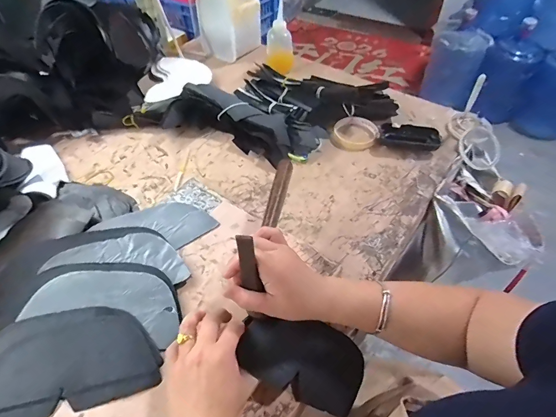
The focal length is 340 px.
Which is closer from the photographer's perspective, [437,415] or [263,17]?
[437,415]

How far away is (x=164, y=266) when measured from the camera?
0.463 meters

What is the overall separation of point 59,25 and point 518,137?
1814mm

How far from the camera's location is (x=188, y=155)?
660 millimetres

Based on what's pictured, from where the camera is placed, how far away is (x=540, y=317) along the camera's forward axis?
30.9 cm

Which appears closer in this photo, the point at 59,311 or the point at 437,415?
the point at 437,415

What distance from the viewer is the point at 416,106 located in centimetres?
73.2

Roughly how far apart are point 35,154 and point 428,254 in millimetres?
747

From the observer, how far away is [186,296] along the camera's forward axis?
1.466 ft

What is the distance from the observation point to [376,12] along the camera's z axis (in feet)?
8.270

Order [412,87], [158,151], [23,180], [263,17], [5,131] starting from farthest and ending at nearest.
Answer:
[412,87] → [263,17] → [5,131] → [158,151] → [23,180]

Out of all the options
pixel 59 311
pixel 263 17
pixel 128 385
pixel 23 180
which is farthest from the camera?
pixel 263 17

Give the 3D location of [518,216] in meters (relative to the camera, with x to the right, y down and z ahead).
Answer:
(0.472, 0.017, 0.679)

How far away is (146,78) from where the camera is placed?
817 millimetres

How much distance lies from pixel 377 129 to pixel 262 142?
0.739ft

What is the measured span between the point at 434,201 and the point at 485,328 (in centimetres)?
27.1

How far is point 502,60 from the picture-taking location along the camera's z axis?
153.7 cm

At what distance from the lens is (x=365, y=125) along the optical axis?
2.267 feet

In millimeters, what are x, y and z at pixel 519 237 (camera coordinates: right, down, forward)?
(422, 50, 605)

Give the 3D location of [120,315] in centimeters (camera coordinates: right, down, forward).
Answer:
(-19.1, 13.0, 41.8)

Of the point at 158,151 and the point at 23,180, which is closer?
the point at 23,180

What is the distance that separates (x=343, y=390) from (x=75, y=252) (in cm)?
38.5

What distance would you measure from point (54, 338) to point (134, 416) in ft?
0.454
